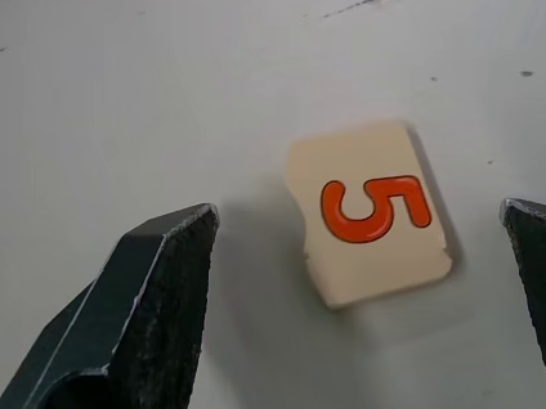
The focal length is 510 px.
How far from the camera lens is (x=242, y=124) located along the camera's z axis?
0.113 meters

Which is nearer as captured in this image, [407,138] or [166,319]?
[166,319]

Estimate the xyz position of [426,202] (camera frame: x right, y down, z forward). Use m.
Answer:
(0.031, 0.000, 0.099)

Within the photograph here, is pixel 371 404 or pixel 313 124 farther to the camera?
pixel 313 124

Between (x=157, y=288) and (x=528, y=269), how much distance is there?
64 mm

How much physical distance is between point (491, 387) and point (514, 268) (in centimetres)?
2.3

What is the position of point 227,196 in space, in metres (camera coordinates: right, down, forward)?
(-0.009, -0.002, 0.106)

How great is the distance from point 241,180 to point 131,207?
2.3 centimetres

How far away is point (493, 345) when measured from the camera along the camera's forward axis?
0.088 m

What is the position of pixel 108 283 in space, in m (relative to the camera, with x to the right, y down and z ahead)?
(-0.021, 0.010, 0.068)

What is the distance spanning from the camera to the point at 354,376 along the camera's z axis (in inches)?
3.56

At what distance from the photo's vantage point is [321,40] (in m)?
0.119

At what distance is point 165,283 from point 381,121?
6.0 centimetres

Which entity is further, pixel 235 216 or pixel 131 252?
pixel 235 216

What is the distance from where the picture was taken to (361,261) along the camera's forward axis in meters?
0.097

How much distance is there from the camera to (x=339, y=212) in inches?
3.96

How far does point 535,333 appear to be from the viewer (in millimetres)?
87

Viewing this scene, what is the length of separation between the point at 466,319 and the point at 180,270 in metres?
0.052

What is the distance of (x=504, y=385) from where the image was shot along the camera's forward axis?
8.5 centimetres

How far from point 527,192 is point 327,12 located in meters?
0.064

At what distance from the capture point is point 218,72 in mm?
119
